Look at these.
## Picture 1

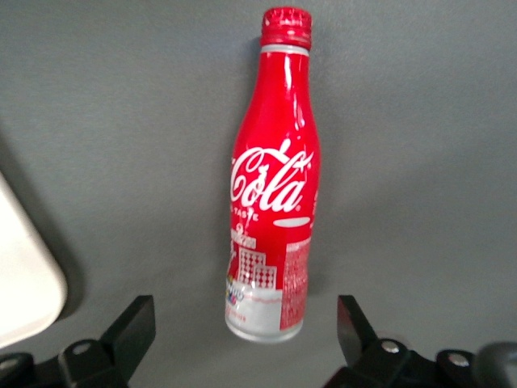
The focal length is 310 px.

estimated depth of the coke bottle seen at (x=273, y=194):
16.0 centimeters
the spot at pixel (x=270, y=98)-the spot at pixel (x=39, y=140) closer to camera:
The spot at pixel (x=270, y=98)
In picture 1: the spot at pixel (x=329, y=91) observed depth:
19.8 centimeters
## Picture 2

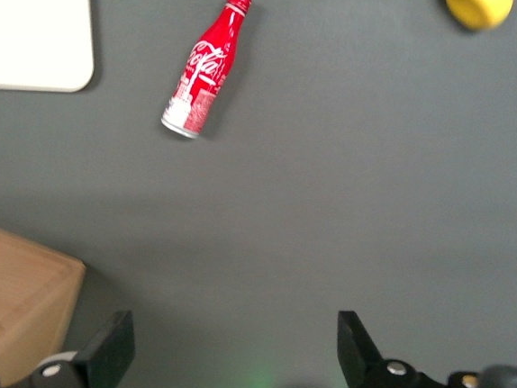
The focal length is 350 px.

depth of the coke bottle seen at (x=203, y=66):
42.3 centimeters
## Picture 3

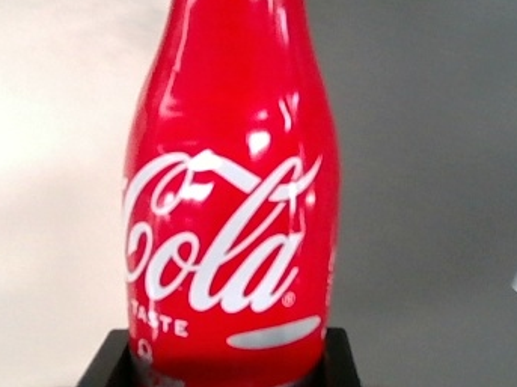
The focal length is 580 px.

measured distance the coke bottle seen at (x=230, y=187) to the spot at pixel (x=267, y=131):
1.3 centimeters
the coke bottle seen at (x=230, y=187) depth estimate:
11.4 centimeters
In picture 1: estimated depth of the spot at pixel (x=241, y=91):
19.5 centimeters
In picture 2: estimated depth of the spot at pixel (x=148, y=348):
57.3 centimeters
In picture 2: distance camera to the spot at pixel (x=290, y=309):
56.2 centimeters
